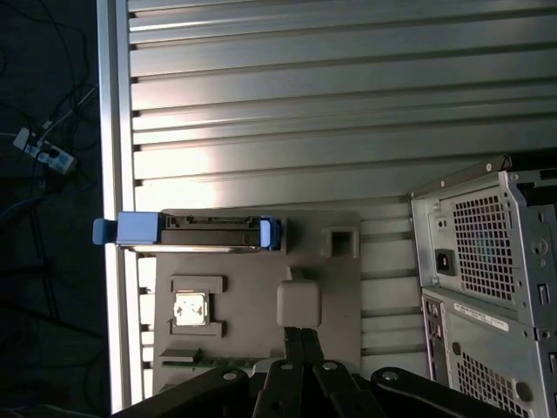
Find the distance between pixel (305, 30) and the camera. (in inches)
15.3 inches
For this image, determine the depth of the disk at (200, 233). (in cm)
22.1 centimeters
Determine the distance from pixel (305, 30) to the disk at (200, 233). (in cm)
28.9 centimeters
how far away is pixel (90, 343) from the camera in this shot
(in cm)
118.8 centimeters
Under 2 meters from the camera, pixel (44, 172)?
yes
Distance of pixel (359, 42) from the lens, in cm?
38.6 centimeters
